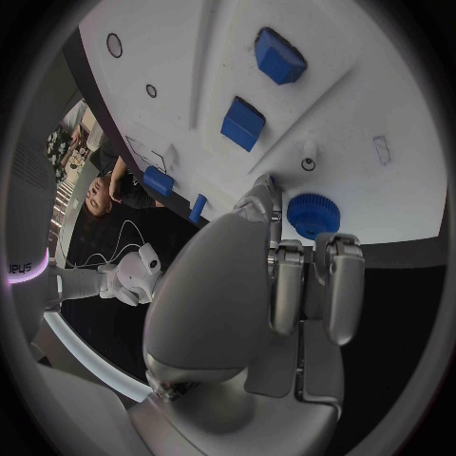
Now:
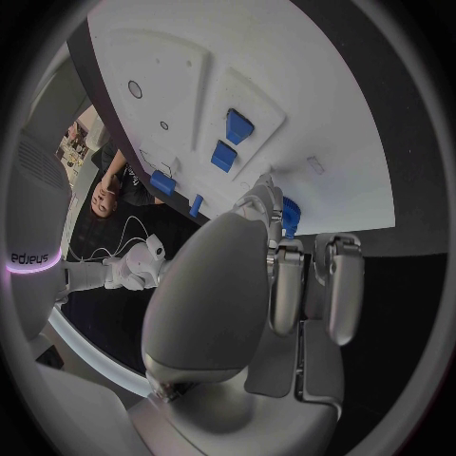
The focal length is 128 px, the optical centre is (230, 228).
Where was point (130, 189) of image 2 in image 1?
[130, 190]
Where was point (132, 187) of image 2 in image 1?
[132, 188]
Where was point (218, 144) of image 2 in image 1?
[235, 104]
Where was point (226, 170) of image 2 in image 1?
[248, 147]
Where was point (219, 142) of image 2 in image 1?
[237, 101]
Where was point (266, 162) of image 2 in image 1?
[310, 140]
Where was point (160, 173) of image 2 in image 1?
[154, 169]
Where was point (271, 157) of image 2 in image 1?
[319, 131]
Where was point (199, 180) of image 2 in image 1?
[201, 175]
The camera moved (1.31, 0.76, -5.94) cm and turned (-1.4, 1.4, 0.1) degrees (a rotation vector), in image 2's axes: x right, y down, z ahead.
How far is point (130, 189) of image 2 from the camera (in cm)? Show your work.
In image 1: (130, 190)
Lens distortion: too large to triangulate
Depth by eye ≈ 75.1 cm
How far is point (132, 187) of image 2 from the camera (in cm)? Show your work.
In image 1: (132, 188)
Lens distortion: too large to triangulate
Depth by eye ≈ 75.0 cm
